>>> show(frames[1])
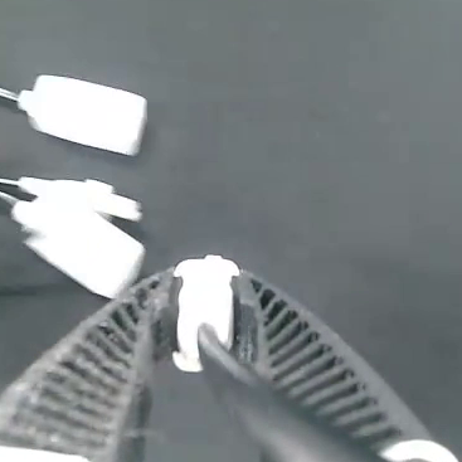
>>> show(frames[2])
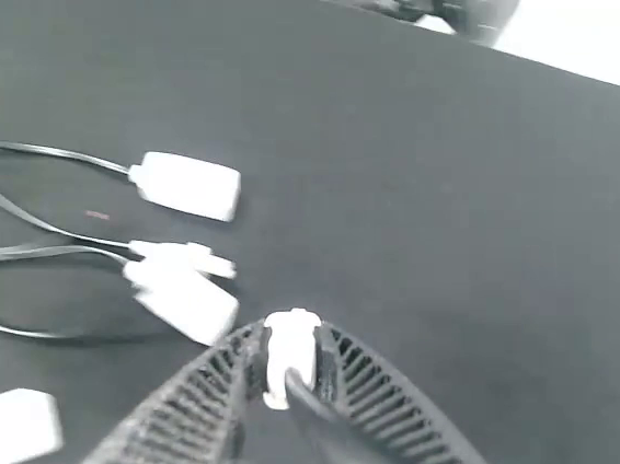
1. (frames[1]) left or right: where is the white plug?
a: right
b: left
b
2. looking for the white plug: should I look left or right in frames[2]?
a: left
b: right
a
